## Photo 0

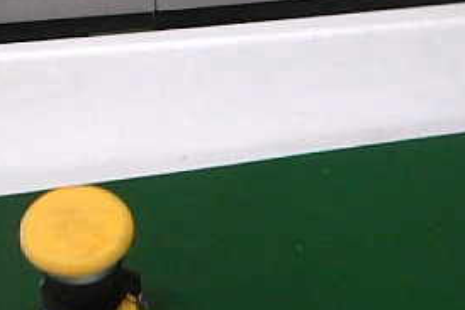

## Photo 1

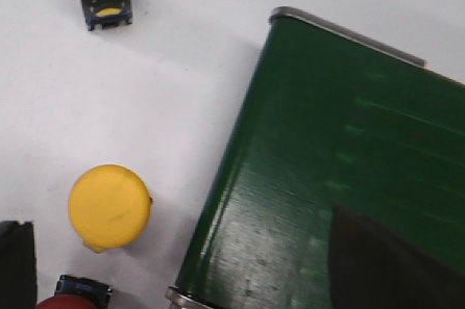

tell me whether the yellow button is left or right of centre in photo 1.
left
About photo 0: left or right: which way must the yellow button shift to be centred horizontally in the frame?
right
